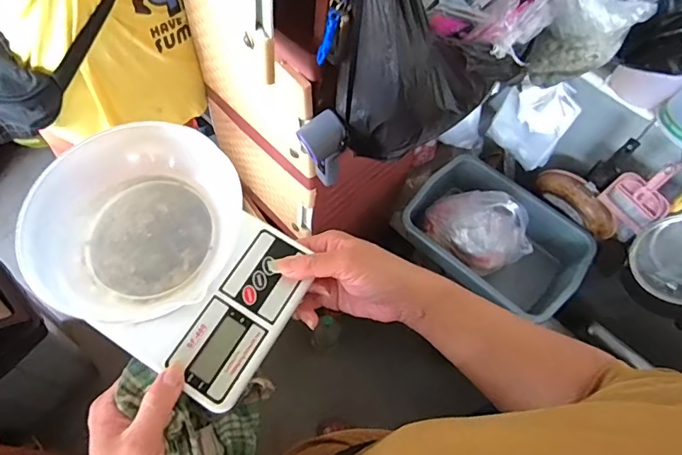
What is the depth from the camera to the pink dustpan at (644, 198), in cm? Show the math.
Edge pixels: (607, 209), (680, 165)
Physical span parallel to the image plane ≈ 19.1 cm
Span in pixels = √((680 - 607)² + (209 - 165)²) = 85 px
Focal length ≈ 470 px
Depth = focal length · physical span / span in pixels = 470 · 19.1 / 85 = 105.6 cm
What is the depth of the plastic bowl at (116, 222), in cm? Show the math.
Edge pixels: (17, 222), (241, 222)
Physical span parallel to the image plane ≈ 18.6 cm
Span in pixels = 241 - 17 = 224 px
Depth = focal length · physical span / span in pixels = 470 · 18.6 / 224 = 39.0 cm
